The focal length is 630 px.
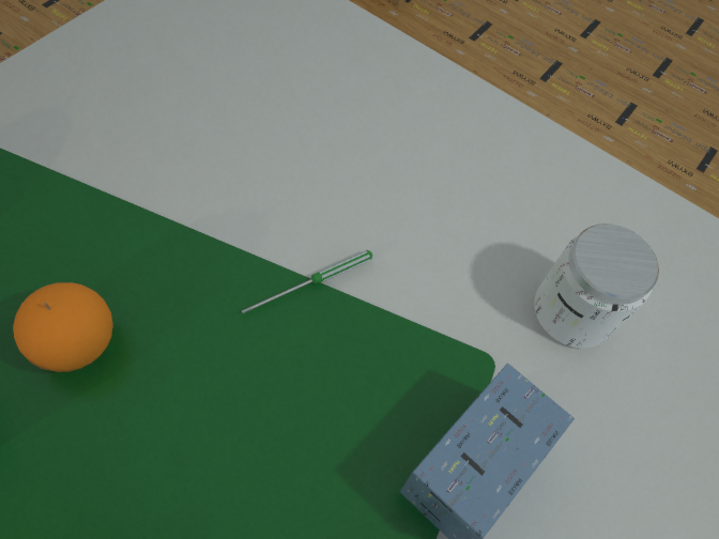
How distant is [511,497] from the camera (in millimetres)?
481

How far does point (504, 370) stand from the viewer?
532 millimetres

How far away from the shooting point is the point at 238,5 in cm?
86.2

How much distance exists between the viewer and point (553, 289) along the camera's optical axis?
0.60 meters

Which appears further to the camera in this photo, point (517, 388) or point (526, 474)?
point (517, 388)

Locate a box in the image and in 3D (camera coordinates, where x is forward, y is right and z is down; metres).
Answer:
(486, 457), at (0.495, 0.100, 0.149)

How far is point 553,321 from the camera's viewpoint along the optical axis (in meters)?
0.62

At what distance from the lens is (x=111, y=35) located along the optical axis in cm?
81.8

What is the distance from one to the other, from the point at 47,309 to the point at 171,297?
4.82 inches

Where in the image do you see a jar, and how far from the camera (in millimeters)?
(596, 285), 549 millimeters

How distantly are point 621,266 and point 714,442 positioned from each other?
205 mm

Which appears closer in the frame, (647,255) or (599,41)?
(647,255)

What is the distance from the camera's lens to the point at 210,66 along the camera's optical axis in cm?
80.2

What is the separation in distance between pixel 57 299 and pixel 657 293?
0.60m

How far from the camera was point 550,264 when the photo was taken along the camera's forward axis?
2.257ft

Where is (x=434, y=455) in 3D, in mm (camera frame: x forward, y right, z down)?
(494, 60, 146)

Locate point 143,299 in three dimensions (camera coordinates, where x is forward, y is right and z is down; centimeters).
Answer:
(63.6, -21.6, 3.1)

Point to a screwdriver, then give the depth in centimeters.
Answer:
(325,274), 65.0 centimeters

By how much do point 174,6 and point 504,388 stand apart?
2.200ft
